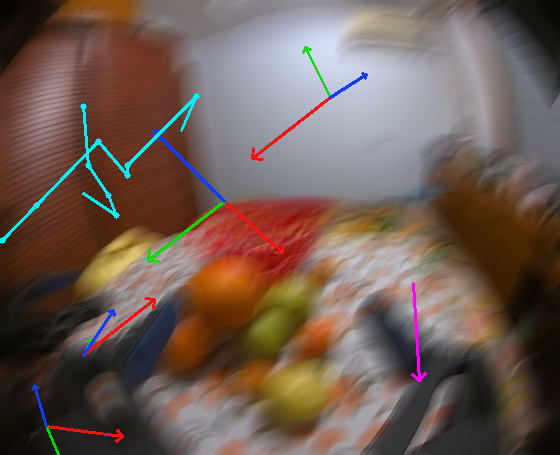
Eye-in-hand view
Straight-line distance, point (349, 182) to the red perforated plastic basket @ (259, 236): one hundred eighty-nine centimetres.
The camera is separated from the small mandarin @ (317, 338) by twenty-one centimetres.
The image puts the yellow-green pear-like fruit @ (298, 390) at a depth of thirteen centimetres.
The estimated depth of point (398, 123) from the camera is one hundred sixty-eight centimetres.
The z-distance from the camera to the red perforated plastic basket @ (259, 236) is forty-eight centimetres.
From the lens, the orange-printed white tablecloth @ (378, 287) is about thirty-one centimetres away.
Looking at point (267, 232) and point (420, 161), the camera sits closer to point (267, 232).
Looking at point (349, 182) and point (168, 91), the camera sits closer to point (168, 91).
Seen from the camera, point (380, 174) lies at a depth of one hundred ninety-seven centimetres.
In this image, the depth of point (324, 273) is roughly thirty-three centimetres.
